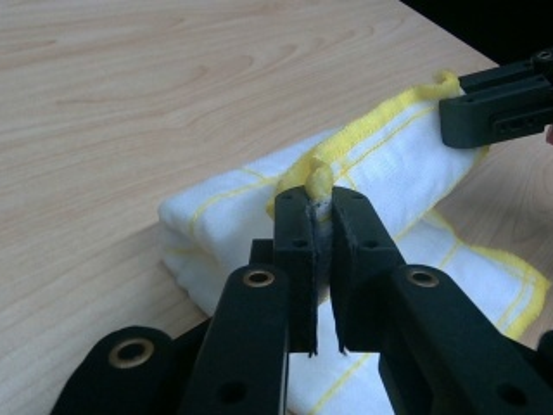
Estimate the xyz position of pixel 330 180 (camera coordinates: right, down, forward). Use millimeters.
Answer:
(16, -8, 108)

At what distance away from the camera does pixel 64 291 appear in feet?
0.48

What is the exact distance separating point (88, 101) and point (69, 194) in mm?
69

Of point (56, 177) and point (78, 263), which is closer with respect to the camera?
point (78, 263)

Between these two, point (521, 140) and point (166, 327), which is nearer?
point (166, 327)

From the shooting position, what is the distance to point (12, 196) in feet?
0.55

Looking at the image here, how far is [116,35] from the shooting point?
263 millimetres

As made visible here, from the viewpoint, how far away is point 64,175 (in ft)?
0.59

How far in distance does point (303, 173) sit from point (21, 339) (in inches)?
4.55

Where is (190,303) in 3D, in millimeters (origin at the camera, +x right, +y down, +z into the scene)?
(-36, 40, 157)

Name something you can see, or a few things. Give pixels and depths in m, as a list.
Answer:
- yellow hem [317,180]: 0.105 m

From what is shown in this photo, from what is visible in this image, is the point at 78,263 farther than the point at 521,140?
No

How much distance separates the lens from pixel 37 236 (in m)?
0.16

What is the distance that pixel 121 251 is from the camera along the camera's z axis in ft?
0.54

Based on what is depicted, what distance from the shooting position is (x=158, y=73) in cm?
24.8

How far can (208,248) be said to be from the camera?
126mm

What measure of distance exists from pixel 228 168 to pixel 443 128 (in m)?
0.11

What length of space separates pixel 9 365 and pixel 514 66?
0.23 metres
